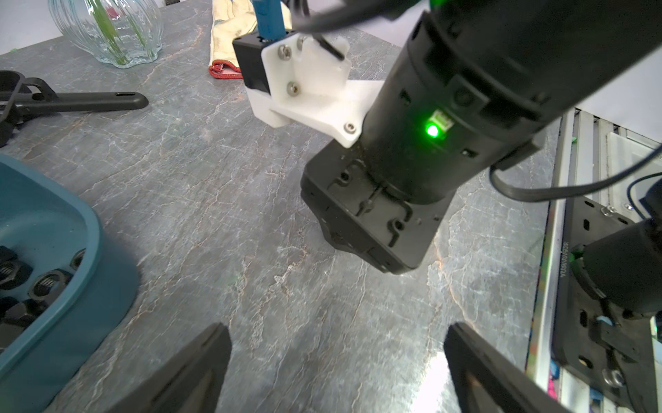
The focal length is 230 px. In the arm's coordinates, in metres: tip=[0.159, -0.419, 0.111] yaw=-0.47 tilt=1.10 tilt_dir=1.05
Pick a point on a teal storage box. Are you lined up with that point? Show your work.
Teal storage box: at (65, 336)
Going straight down, the gripper lands at: (321, 356)
Gap right in the picture ≈ -0.144 m
Gap up in the picture ≈ 0.005 m
Picture right, in the arm's axes = (cos(yaw), sin(yaw)) = (cos(-0.47), sin(-0.47)) = (0.892, -0.453)
Picture up, in the arm's axes = (-sin(yaw), cos(yaw)) = (0.453, 0.892)
Move = gap right × picture right + gap up × picture up = -0.144 × (0.892, -0.453) + 0.005 × (0.453, 0.892) = (-0.126, 0.070) m
Target = tip + move = (0.159, -0.419) + (-0.126, 0.070) = (0.033, -0.349) m
Distance to move = √((-0.126)² + 0.070²) = 0.144 m
Lined up (within 0.02 m)? 0.144 ≥ 0.02, so no
